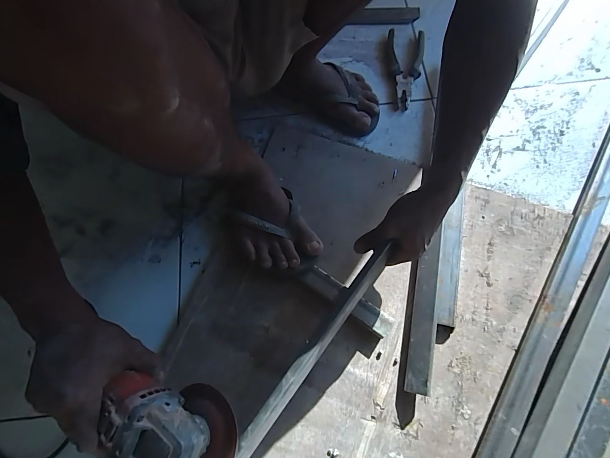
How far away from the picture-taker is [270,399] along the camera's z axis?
369 millimetres

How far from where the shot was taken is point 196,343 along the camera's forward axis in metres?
0.494

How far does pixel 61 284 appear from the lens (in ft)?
1.144

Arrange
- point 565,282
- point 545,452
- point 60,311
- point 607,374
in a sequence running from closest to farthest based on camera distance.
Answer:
1. point 60,311
2. point 545,452
3. point 607,374
4. point 565,282

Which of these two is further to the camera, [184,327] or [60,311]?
[184,327]

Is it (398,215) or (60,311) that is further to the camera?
(398,215)

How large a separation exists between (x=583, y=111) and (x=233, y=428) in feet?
2.682

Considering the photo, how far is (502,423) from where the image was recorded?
445mm

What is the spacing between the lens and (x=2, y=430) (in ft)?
1.595

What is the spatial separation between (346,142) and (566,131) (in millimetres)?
420

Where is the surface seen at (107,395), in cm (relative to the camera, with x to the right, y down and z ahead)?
(-19.9, 16.8, 32.7)

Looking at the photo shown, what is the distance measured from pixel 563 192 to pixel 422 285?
0.324 m

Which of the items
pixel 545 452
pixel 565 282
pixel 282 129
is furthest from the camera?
pixel 282 129

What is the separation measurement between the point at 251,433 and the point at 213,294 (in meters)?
0.222

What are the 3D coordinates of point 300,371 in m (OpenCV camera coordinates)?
(-0.005, 0.168, 0.381)

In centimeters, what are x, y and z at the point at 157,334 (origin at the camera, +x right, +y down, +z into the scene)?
(-23.6, 16.8, 51.8)

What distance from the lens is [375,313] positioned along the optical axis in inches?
19.67

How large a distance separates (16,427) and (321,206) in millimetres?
582

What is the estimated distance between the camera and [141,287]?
0.550 metres

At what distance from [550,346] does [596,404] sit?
8.1 centimetres

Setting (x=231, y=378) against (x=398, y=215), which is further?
(x=231, y=378)

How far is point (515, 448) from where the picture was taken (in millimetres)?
430

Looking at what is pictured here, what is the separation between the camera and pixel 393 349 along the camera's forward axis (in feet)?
1.621
